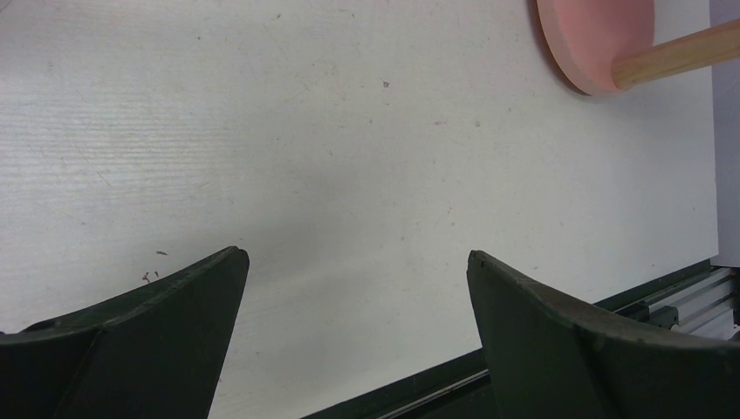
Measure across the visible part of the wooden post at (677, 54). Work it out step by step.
Actual size: about 2.9 cm
Endpoints: (673, 39), (683, 71)
Size in pixels = sqrt((683 - 673)^2 + (71 - 39)^2) = 34 px
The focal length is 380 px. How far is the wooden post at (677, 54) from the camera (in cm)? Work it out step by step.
Depth = focal length * actual size / size in pixels = 380 * 2.9 / 34 = 32.4 cm
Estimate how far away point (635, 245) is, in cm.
44.8
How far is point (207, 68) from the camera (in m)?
0.218
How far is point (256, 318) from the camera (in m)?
0.234
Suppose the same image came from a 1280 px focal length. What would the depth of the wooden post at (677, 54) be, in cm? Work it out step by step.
Depth = focal length * actual size / size in pixels = 1280 * 2.9 / 34 = 109.2 cm
